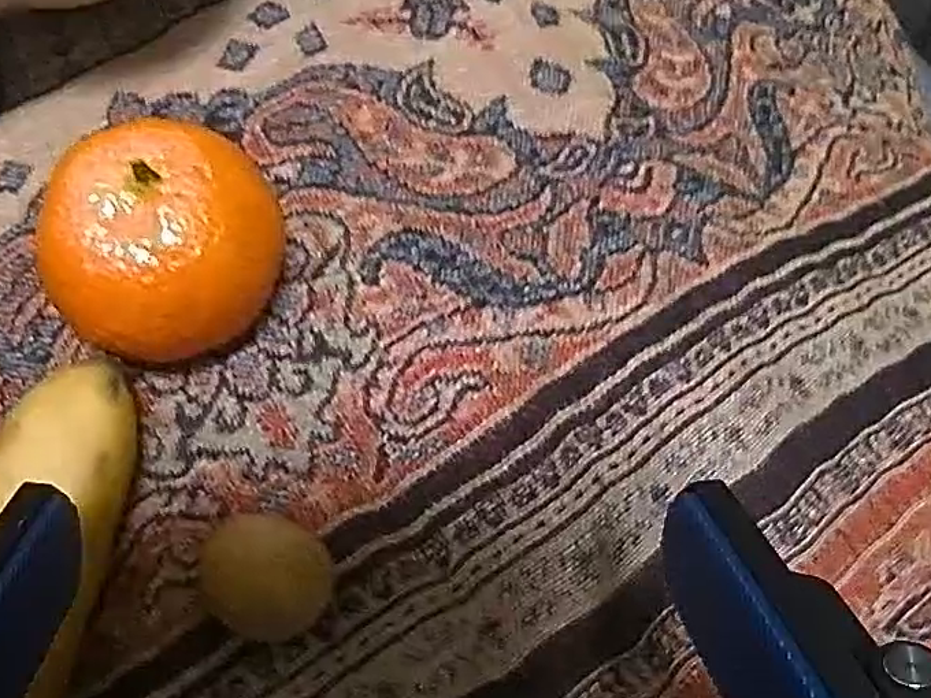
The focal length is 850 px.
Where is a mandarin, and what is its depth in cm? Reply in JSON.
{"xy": [160, 237], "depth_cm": 14.2}
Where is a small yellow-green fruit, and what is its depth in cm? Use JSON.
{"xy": [266, 576], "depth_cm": 12.9}
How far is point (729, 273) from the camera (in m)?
0.181
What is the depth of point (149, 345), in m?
0.147
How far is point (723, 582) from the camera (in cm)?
9.0
